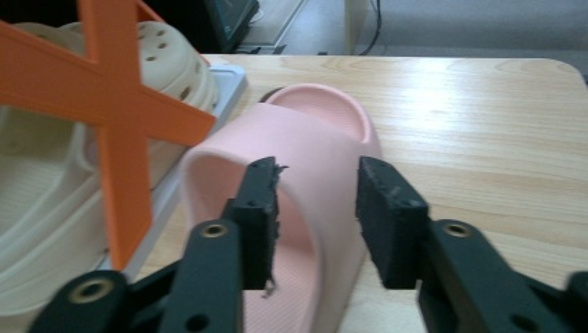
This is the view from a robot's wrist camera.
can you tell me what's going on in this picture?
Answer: a robot gripper is reaching toward a pink slide on a wooden surface, with cream clogs and an orange crossed frame off to the left.
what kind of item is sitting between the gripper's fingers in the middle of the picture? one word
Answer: slipper
How far is the counter at (479,131) from me, looking through this camera? I need it in mm. Return JSON.
Answer: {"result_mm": 233}
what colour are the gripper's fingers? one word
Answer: black
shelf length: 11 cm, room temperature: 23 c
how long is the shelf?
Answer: the shelf is 11 cm long.
For the log: distance between the counter at (479,131) and the spot at (433,242)? I need it in mm. Return JSON.
Answer: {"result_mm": 203}
